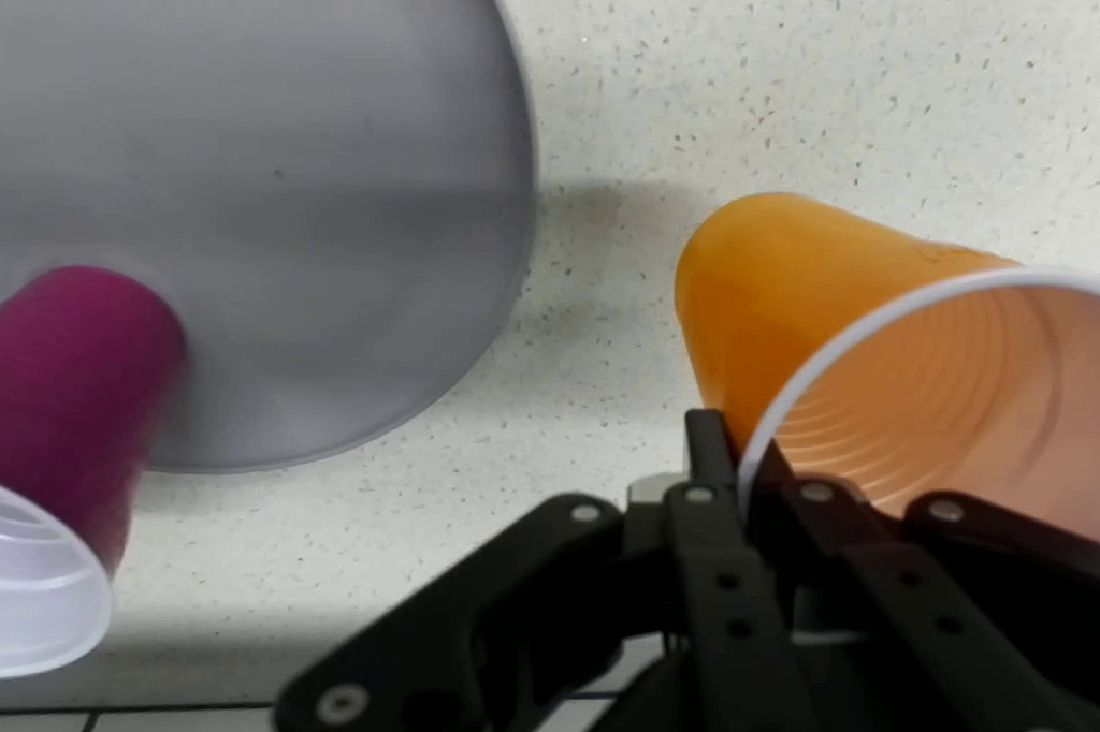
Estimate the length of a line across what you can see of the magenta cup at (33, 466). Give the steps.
Actual size ≈ 12.9 cm
Endpoints: (33, 280), (33, 673)
Apparent size = 673 - 280 = 393 px
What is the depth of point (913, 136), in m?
0.289
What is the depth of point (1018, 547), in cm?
11.0
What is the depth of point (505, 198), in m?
0.280
